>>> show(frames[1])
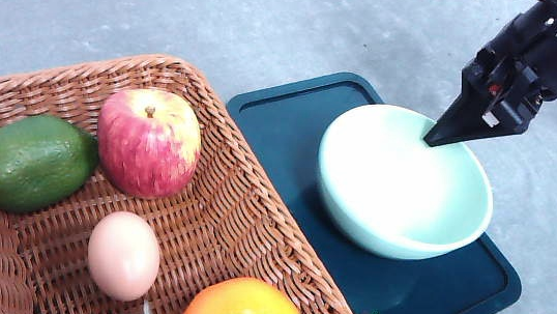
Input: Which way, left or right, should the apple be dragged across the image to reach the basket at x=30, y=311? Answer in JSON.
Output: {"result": "left"}
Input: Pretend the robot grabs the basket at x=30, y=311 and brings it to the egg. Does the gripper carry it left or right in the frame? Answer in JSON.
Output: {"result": "right"}
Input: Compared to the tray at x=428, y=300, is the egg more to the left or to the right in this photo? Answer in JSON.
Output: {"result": "left"}
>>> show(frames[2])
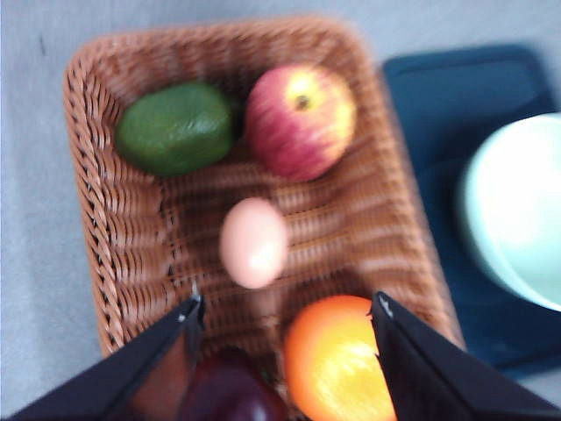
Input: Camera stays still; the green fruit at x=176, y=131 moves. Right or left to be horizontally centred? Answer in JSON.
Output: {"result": "right"}
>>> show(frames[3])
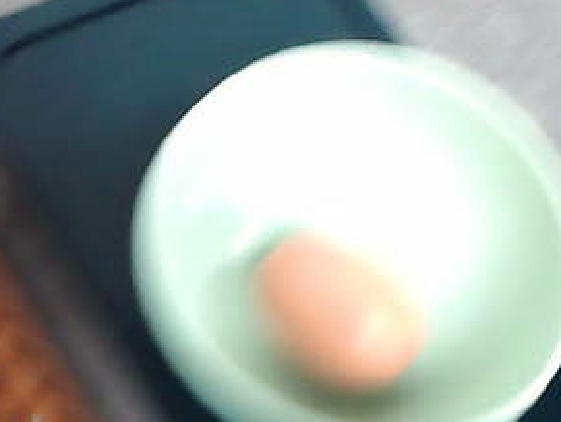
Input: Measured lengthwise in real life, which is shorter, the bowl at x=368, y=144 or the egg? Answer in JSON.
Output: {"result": "egg"}
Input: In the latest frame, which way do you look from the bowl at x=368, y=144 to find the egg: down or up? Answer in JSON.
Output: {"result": "down"}
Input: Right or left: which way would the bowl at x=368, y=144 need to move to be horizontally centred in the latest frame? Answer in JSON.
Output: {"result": "left"}
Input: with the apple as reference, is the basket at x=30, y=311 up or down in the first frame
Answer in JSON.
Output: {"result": "down"}
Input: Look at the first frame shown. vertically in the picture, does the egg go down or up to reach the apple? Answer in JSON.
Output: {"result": "up"}
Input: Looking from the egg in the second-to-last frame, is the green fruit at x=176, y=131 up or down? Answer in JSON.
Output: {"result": "up"}
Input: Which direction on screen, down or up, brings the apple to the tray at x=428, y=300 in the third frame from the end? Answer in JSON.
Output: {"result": "down"}
